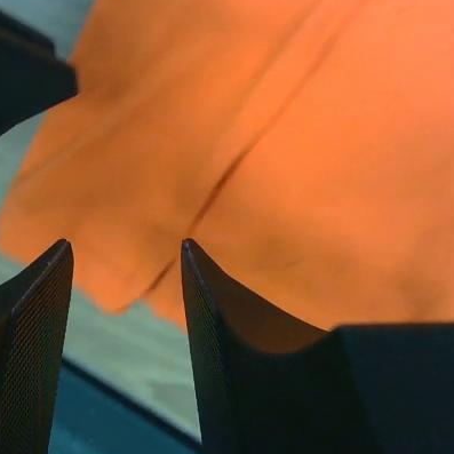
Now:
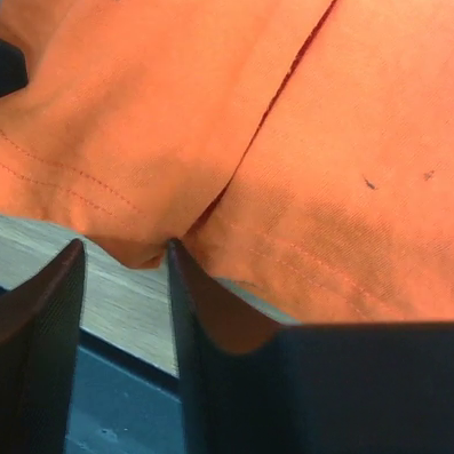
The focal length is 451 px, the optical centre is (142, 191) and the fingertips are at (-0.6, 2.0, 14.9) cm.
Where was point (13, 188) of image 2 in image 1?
[32, 249]
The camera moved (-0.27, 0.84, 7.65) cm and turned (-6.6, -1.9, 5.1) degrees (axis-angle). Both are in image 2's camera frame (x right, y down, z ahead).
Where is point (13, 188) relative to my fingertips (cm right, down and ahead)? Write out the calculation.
Same point in image 1: (32, 249)
Lens distortion: small
Corrected for the turn = (32, 249) rotated by (6.6, 1.9, -5.1) degrees = (52, 205)
Shift in x = 52 − 13 = 39 px
Pixels from centre = 52 − 142 = -90 px
Depth = (focal length × move right − pixels from centre × move ahead) / shift = (451 × (-0.27) − (-90) × 7.65) / 39 = (-121.77 − (-688.5)) / 39 = 566.73 / 39 = 14.5 cm
Right of the camera = (x − centre x) × depth / focal length = (13 − 142) × 14.5 / 451 = -4.1 cm
Down from the camera = (y − centre y) × depth / focal length = (188 − 191) × 14.5 / 451 = -0.1 cm
From the fingertips = (right, down, depth) − fingertips = (-4.1, -0.1, 14.5) − (-0.6, 2.0, 14.9) = (-3.5, -2.1, -0.4) cm
Between the fingers? maybe
